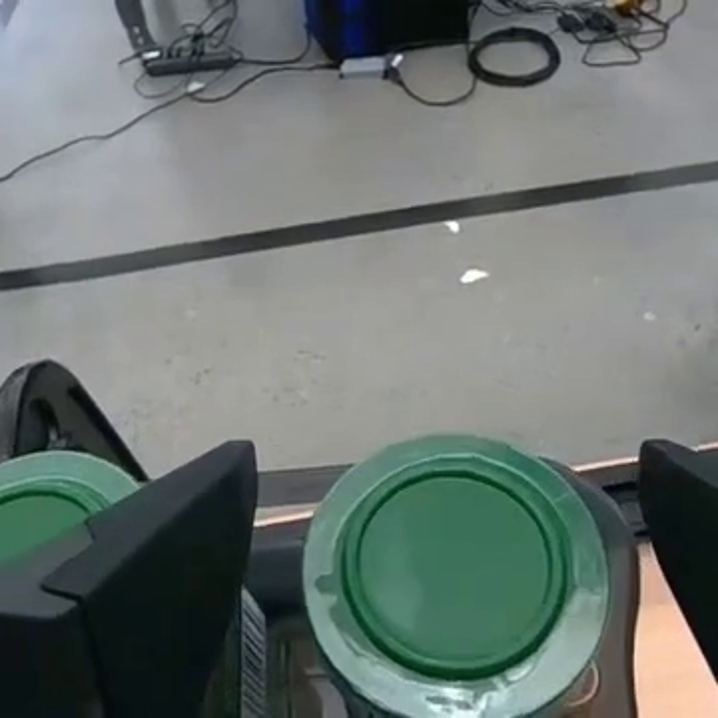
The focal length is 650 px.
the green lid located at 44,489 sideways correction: left by 6.5 centimetres
